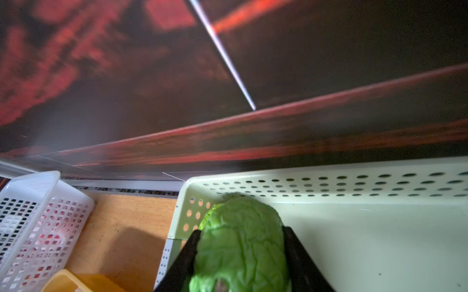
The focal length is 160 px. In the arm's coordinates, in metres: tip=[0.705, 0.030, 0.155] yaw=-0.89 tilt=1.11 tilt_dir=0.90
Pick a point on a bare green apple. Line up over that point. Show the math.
Bare green apple: at (240, 243)
Going straight down, the gripper lands at: (238, 237)
Offset right in the image ~ 0.010 m
Offset up in the image ~ -0.004 m
Image right, in the arm's axes = (cos(yaw), sin(yaw)) = (cos(-0.89), sin(-0.89)) = (0.629, -0.777)
Image up, in the arm's axes = (-sin(yaw), cos(yaw)) = (0.777, 0.629)
Move = offset right * image right + offset up * image up = 0.010 * (0.629, -0.777) + (-0.004) * (0.777, 0.629) = (0.003, -0.010) m
Goal = tip + move = (0.705, 0.030) + (0.003, -0.010) = (0.708, 0.020) m
Distance to move = sqrt(0.003**2 + (-0.010)**2) = 0.010 m
Already lined up (within 0.02 m)? 0.010 < 0.02, so yes
